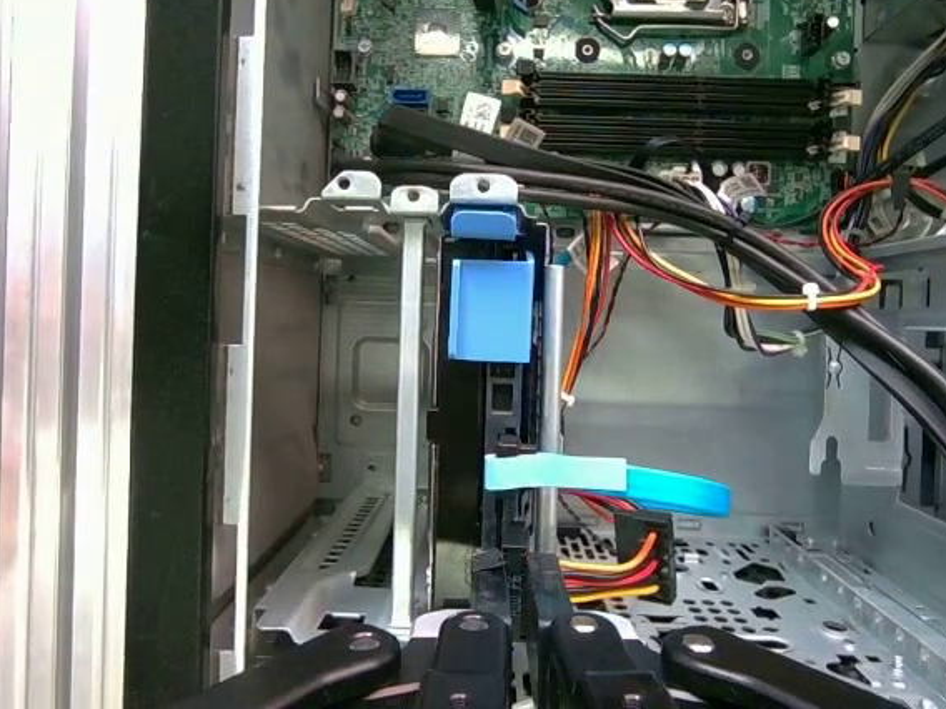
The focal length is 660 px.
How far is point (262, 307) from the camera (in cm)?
23.9
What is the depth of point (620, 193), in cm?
24.2
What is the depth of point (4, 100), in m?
0.34
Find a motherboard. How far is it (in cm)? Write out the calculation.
Pixel: (582, 34)
Opposite edges: (334, 57), (851, 69)
Span in the image = √((851 − 334)² + (69 − 57)²) = 517 px
Actual span ≈ 24.2 cm
Depth = focal length × actual span / span in the image = 660 × 24.2 / 517 = 30.9 cm
